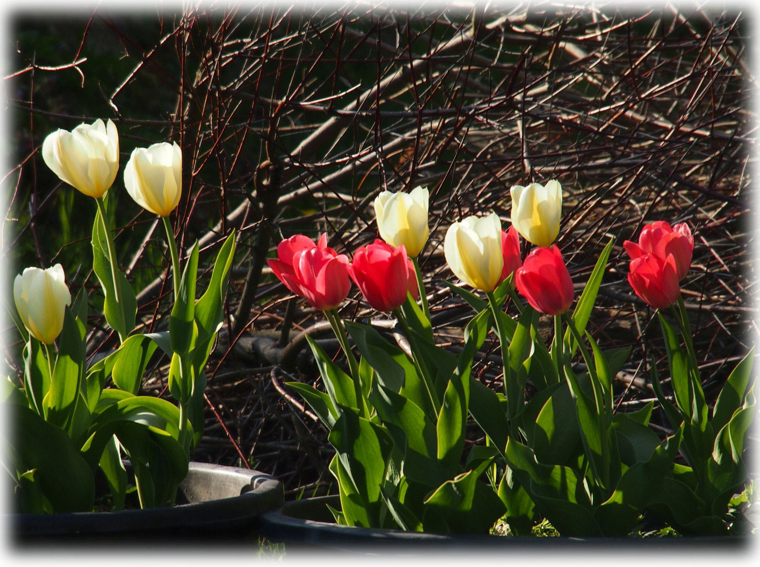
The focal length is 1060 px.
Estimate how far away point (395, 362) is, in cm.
94.5
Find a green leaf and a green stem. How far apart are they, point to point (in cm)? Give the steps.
Green leaf: at (456, 408), depth ≈ 90.0 cm
Green stem: at (596, 398), depth ≈ 88.3 cm
Gap across the image ≈ 11.6 cm
Depth gap = 90.0 − 88.3 = 1.7 cm
Total distance = √(gap across the image² + depth gap²) = √(11.6² + 1.7²) = 11.7 cm
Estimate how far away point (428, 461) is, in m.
0.907
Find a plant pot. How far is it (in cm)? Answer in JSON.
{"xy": [388, 541], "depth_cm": 86.3}
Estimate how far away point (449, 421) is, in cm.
90.0
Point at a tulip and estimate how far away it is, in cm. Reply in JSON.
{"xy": [84, 156], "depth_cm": 97.2}
